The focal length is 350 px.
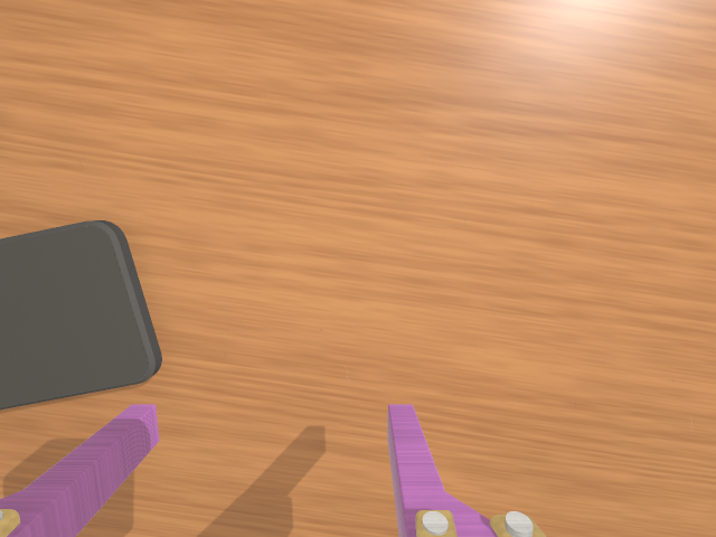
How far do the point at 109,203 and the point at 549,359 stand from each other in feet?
0.63

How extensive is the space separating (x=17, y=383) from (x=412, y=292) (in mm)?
166

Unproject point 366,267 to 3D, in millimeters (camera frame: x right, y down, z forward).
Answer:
(3, 0, 144)

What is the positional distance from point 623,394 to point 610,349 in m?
0.02

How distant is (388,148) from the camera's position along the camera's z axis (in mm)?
137

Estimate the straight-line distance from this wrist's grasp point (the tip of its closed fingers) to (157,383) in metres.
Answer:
0.07

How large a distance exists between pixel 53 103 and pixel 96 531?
0.19 meters

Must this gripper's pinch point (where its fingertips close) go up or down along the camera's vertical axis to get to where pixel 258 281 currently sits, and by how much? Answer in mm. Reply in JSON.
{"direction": "up", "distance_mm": 43}

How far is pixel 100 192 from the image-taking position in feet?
0.46

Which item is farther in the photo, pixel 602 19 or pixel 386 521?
pixel 386 521

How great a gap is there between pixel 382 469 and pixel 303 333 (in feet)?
0.24

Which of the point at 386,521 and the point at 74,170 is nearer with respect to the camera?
the point at 74,170

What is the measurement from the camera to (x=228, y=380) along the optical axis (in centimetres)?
15.2

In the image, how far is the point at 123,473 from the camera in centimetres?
9.3

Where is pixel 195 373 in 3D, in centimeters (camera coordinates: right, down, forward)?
(-7.0, 4.5, 15.2)

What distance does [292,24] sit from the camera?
5.11 inches

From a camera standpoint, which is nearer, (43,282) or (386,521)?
(43,282)

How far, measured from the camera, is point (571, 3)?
0.13 m

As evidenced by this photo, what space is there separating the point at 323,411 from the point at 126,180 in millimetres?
125

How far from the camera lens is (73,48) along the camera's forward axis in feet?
0.43

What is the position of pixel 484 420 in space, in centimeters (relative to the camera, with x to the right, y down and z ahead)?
(5.6, 6.7, 15.5)

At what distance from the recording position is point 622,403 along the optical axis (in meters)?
0.15

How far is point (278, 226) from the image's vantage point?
14.2cm

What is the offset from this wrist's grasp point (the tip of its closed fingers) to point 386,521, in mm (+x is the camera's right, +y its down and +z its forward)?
(40, 70, 55)

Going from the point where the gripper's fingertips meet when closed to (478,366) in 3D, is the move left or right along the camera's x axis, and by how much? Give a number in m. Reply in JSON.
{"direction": "right", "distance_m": 0.078}
